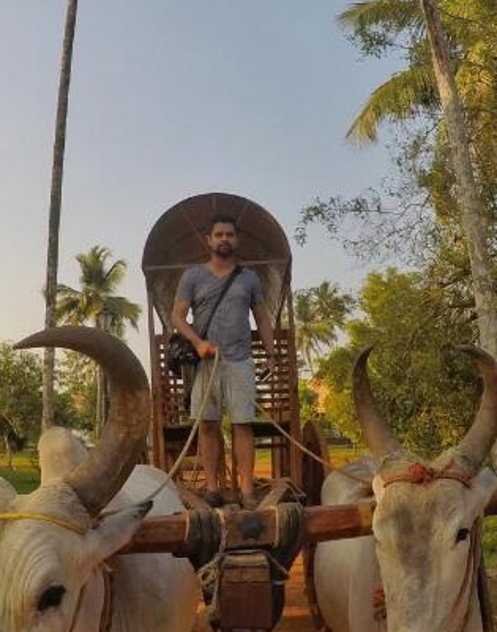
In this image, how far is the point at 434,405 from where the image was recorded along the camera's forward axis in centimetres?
1145

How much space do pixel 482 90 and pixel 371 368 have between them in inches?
172

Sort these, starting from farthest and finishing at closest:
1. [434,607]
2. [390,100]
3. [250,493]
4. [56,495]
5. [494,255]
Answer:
1. [390,100]
2. [494,255]
3. [250,493]
4. [434,607]
5. [56,495]

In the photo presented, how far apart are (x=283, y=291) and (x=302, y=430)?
143 centimetres

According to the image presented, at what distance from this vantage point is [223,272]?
6185 mm

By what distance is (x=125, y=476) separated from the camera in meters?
3.00

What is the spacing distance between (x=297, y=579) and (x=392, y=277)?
4651 millimetres

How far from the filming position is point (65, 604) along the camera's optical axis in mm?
2773

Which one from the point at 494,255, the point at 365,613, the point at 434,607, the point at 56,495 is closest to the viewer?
the point at 56,495

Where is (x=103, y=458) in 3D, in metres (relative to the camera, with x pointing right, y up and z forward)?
(-0.53, -0.52, 2.98)

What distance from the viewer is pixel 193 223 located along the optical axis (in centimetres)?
862

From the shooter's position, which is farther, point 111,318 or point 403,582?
point 111,318

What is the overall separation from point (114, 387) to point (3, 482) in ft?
1.77

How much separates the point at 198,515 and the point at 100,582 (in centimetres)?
48

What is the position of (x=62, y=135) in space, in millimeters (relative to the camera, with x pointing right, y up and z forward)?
(-3760, 3655, 15907)

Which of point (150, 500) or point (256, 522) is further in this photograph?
point (256, 522)

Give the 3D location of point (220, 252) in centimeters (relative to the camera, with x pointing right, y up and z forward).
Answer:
(-22, 50, 612)

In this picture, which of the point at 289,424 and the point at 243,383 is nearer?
the point at 243,383

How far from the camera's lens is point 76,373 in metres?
42.8

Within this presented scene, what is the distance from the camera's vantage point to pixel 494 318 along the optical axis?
893 centimetres

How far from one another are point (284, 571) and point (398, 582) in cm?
47

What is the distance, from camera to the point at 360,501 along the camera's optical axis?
3874 mm

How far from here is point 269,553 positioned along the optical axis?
3477mm
